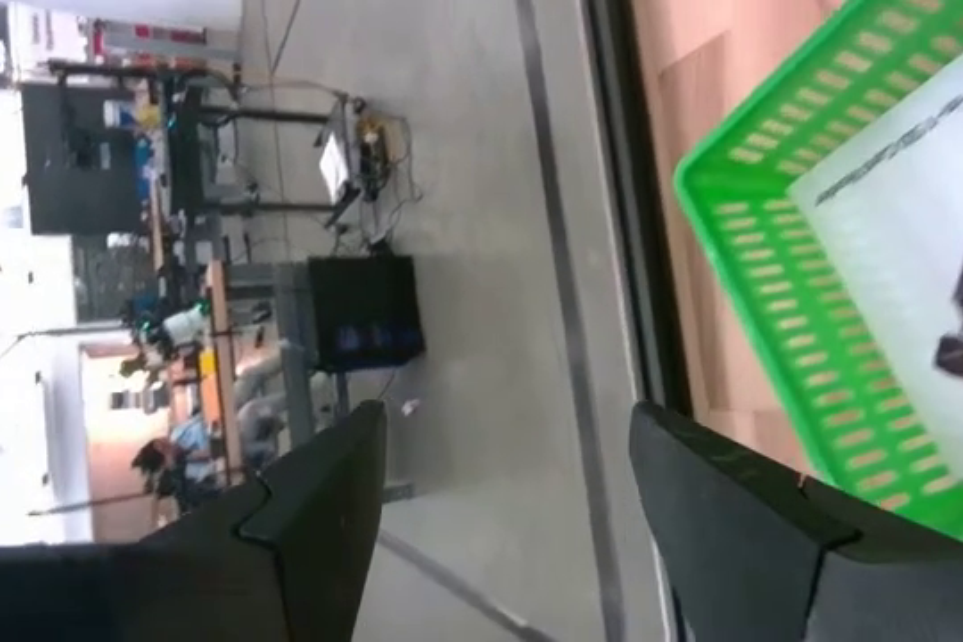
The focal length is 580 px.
Along where the gripper points, the separation between its tips and the green basket near (887, 41) is 94 mm.
In this image, the green basket near (887, 41) sits on the gripper's right.
In the end effector frame, the vertical misalignment between the approach axis and the green basket near (887, 41) is 77 mm up.
